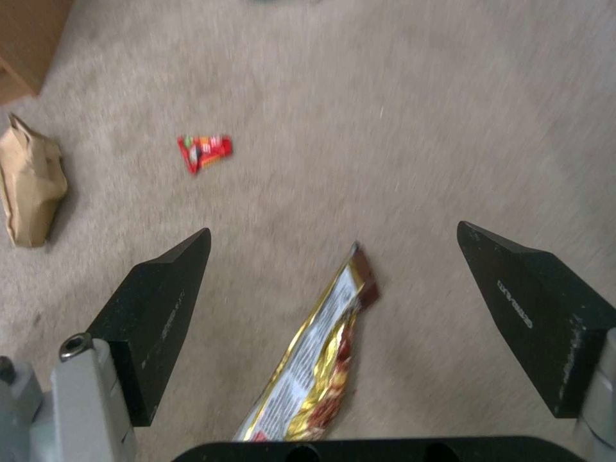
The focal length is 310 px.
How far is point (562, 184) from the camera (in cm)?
30.8
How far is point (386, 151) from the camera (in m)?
0.371
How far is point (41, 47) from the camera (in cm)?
64.6
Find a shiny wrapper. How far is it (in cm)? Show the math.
Position in the image: (314, 366)
Opposite edges: (292, 339), (348, 373)
Apparent size = sqrt((348 - 292)**2 + (373 - 339)**2) = 66 px
Real size ~ 6.0 cm
Distance from the camera = focal length * real size / apparent size = 310 * 6.0 / 66 = 28.2 cm
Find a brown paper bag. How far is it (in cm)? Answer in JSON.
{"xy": [29, 182], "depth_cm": 42.9}
